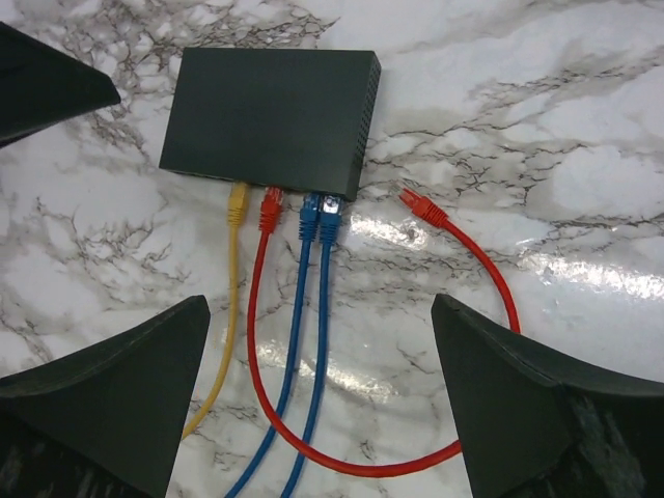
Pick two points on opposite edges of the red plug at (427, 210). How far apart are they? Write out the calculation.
Physical span: about 3.4 cm
Endpoints: (401, 193), (444, 222)
Apparent span = sqrt((444 - 401)^2 + (222 - 193)^2) = 52 px
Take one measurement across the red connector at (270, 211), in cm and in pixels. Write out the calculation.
Physical span: about 3.4 cm
Endpoints: (265, 233), (276, 187)
Apparent span = sqrt((276 - 265)^2 + (233 - 187)^2) = 47 px
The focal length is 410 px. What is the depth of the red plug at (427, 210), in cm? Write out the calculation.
Distance = focal length * physical span / apparent span = 410 * 3.4 / 52 = 26.8 cm
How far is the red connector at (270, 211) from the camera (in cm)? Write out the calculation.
Distance = focal length * physical span / apparent span = 410 * 3.4 / 47 = 29.7 cm
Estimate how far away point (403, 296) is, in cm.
27.7
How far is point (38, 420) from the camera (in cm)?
6.5
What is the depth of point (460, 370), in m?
0.118
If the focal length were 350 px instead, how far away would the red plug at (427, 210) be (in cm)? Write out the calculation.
Distance = focal length * physical span / apparent span = 350 * 3.4 / 52 = 22.9 cm
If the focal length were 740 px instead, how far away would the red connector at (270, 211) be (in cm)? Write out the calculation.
Distance = focal length * physical span / apparent span = 740 * 3.4 / 47 = 53.5 cm
